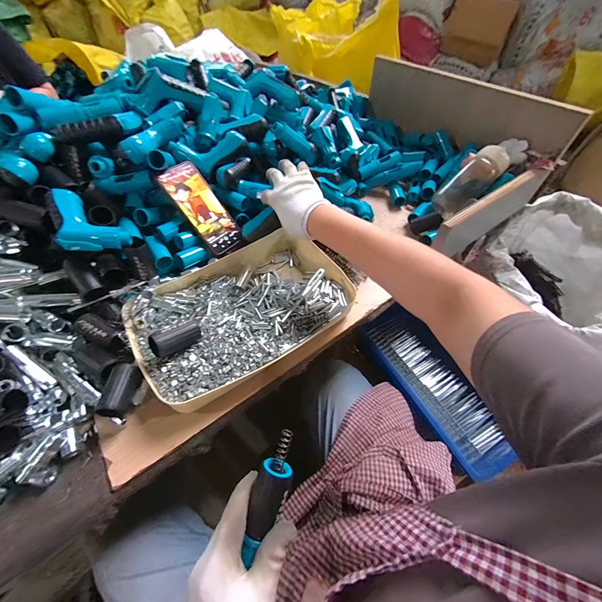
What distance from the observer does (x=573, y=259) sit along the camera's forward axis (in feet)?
2.58

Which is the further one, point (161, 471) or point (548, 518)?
point (161, 471)

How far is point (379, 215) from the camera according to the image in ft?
2.13

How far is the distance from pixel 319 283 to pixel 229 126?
363 millimetres

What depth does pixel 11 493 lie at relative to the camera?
32.1cm

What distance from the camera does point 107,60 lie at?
1.62 metres

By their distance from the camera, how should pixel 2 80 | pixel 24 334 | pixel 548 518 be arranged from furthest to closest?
1. pixel 2 80
2. pixel 24 334
3. pixel 548 518

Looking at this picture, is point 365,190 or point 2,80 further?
point 2,80

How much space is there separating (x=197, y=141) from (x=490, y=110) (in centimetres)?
65.8

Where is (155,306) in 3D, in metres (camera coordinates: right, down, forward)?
(-0.235, 0.009, 0.442)

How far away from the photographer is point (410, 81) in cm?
71.9

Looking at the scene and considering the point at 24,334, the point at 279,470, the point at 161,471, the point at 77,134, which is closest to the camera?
the point at 279,470

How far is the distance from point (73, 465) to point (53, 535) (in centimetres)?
6.8

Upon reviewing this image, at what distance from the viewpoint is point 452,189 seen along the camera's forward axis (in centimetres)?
59.1

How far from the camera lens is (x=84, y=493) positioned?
0.33 meters

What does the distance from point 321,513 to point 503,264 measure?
2.022 ft

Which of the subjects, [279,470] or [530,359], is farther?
[279,470]

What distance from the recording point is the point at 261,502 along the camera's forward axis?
10.25 inches

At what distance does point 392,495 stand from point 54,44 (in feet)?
8.55

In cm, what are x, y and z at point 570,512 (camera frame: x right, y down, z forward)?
(15.6, 12.2, 15.8)

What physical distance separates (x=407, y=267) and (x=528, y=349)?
0.14 meters

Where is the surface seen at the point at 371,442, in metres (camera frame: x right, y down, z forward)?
(0.121, 0.244, 0.473)

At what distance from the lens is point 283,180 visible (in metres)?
0.44
